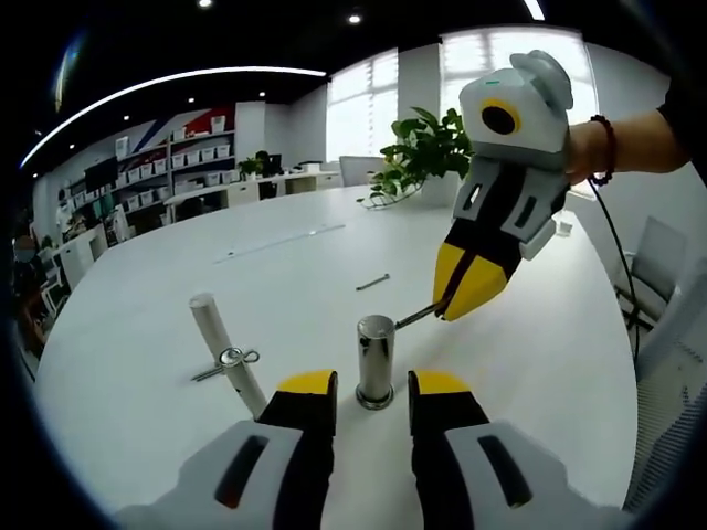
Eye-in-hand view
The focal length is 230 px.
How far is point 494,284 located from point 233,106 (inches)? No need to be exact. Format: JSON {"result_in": 240}
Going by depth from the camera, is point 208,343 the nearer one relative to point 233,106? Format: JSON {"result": true}
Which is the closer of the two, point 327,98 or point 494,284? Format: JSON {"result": "point 494,284"}
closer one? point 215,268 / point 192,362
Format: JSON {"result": "point 192,362"}
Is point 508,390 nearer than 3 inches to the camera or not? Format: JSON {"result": false}
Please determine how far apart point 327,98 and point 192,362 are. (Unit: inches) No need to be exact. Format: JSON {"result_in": 202}
